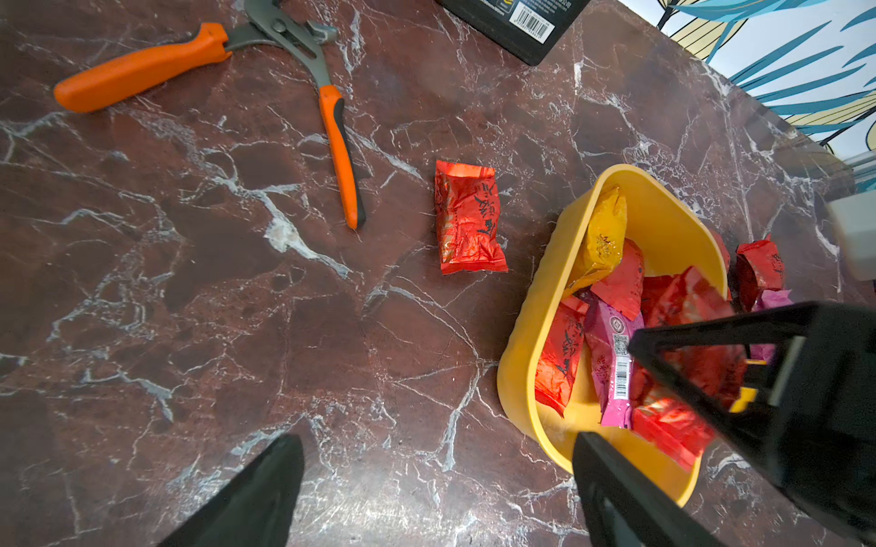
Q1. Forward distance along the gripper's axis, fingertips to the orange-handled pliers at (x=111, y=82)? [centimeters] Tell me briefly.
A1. Around 16.3 cm forward.

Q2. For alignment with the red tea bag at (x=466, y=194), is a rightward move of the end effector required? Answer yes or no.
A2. yes

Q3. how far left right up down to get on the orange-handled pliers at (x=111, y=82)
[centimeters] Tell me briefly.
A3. Approximately 20.7 cm left and 10.1 cm up.

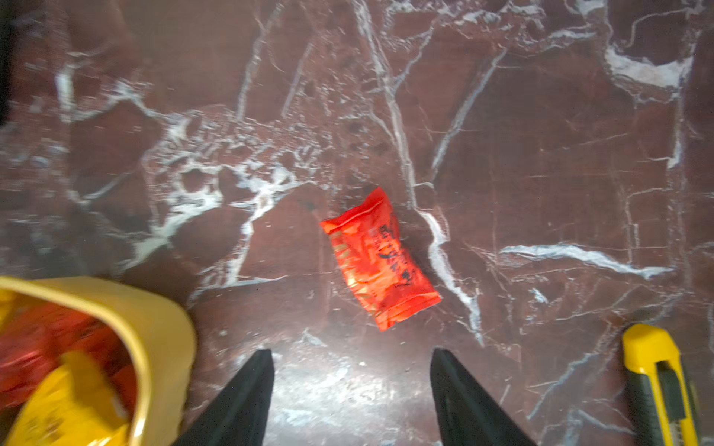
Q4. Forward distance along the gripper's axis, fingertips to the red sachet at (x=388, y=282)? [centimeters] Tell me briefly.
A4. Around 8.1 cm forward.

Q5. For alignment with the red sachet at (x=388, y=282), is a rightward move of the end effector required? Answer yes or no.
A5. yes

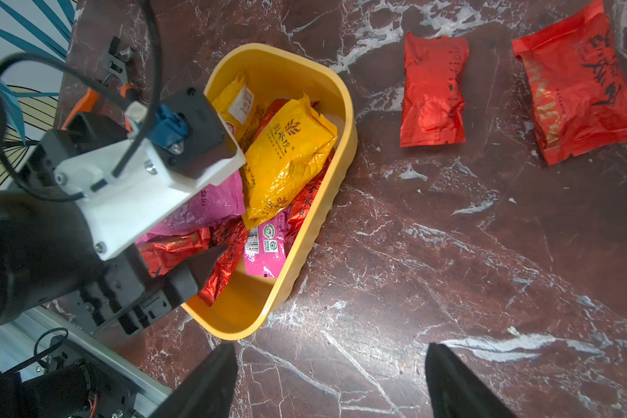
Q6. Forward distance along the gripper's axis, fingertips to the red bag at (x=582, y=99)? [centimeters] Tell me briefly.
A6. Around 13.4 cm forward.

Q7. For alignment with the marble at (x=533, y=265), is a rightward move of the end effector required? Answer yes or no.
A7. yes

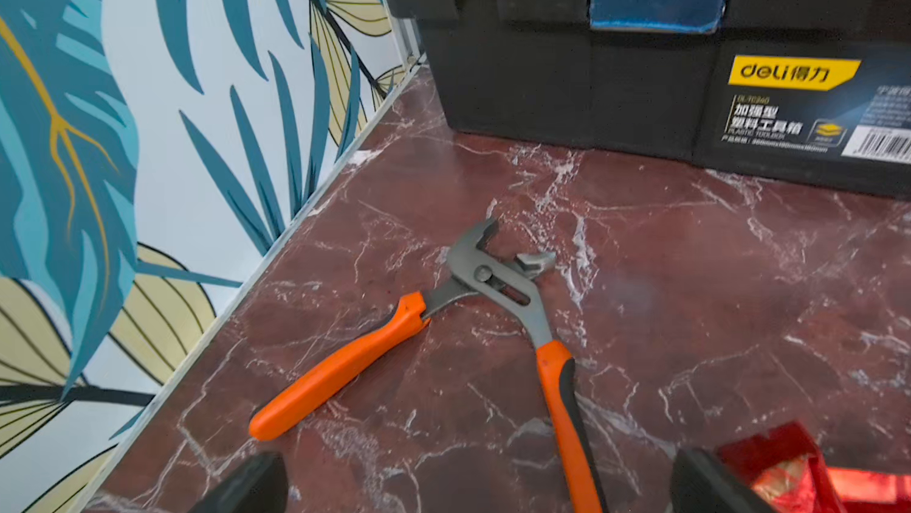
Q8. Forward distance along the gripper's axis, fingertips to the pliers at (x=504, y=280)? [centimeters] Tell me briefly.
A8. Around 14.4 cm forward.

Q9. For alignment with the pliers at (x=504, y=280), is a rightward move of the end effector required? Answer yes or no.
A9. yes

